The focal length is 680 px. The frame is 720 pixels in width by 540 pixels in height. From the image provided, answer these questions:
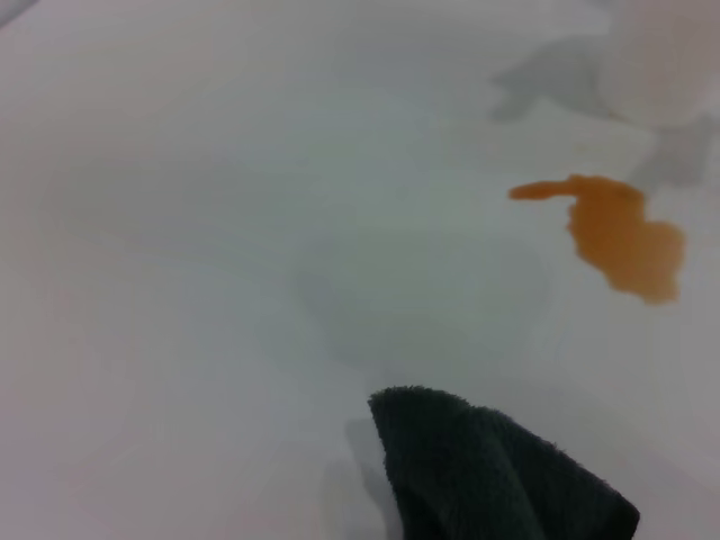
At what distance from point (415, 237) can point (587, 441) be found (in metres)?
0.10

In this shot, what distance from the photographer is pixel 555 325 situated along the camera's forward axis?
258 mm

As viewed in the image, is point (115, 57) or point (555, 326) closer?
point (555, 326)

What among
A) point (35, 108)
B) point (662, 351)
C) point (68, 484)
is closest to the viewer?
point (68, 484)

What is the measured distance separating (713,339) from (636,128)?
0.399ft

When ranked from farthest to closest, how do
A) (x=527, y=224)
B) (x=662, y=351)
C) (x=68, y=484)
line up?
(x=527, y=224) → (x=662, y=351) → (x=68, y=484)

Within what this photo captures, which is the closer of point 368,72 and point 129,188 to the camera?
point 129,188

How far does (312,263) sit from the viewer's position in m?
0.27

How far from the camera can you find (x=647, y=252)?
28.3cm

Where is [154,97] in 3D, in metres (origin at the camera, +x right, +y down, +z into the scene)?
(-0.097, -0.086, 0.337)

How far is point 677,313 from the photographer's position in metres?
0.26

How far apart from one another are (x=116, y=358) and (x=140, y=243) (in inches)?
2.13

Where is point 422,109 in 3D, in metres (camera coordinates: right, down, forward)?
(0.034, -0.081, 0.339)

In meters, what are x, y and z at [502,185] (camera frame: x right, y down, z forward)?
(0.067, -0.039, 0.307)

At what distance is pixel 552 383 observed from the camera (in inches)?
9.55

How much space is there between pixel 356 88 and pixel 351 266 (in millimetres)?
117

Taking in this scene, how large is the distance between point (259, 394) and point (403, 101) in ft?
0.57

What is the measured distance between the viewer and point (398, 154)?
1.042 feet

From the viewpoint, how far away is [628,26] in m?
0.30

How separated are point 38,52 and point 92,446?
0.754 feet

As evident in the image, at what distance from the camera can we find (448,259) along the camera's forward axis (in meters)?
0.28

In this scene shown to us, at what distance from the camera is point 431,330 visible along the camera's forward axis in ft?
0.84

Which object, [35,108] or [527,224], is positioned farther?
[35,108]
